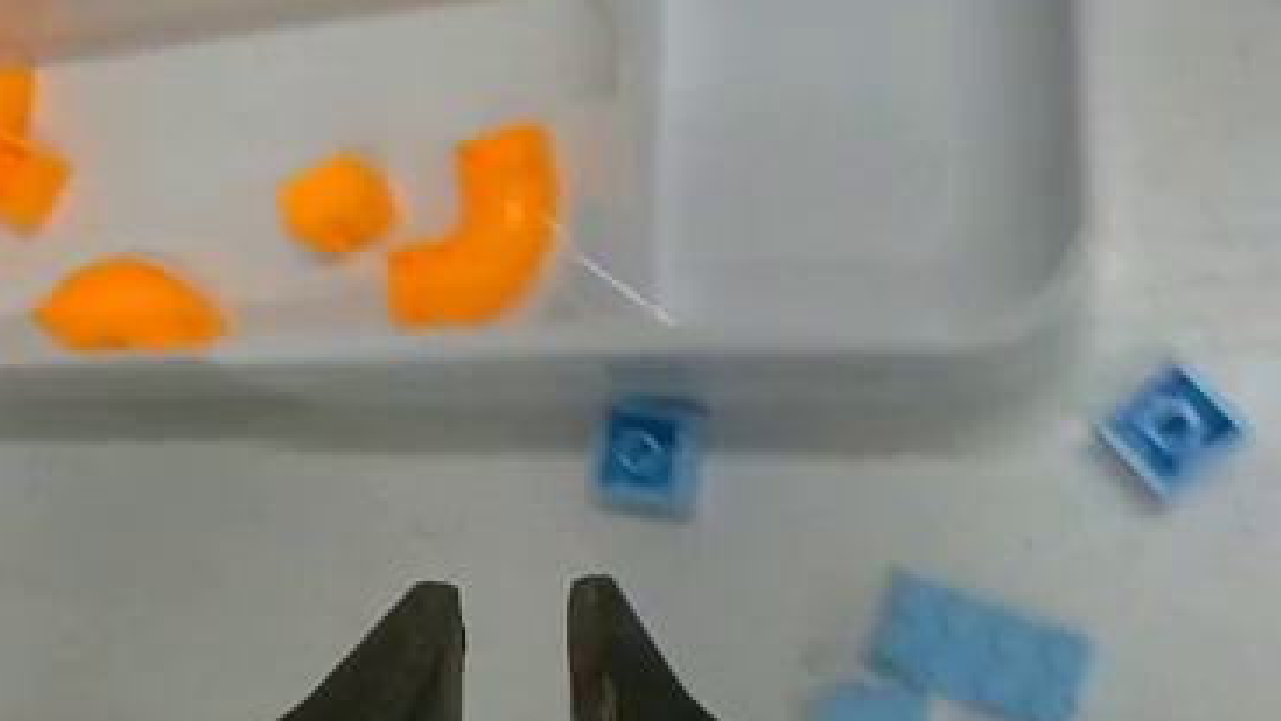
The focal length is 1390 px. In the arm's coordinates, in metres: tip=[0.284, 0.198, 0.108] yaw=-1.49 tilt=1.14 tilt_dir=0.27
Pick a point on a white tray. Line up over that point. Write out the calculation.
White tray: pixel (838, 334)
Spot straight below the gripper: (736, 656)
Offset right in the image ≈ 0.027 m
Offset up in the image ≈ 0.039 m
Image right, in the arm's axes = (cos(yaw), sin(yaw)) = (cos(-1.49), sin(-1.49)) = (0.081, -0.997)
Image up, in the arm's axes = (-sin(yaw), cos(yaw)) = (0.997, 0.081)
Move = offset right × image right + offset up × image up = 0.027 × (0.081, -0.997) + 0.039 × (0.997, 0.081) = (0.041, -0.024) m
New position = tip + move = (0.284, 0.198) + (0.041, -0.024) = (0.325, 0.174) m
Length of the move = √(0.041² + (-0.024)²) = 0.048 m
Lined up before moving (within 0.02 m)? 0.048 ≥ 0.02, so no
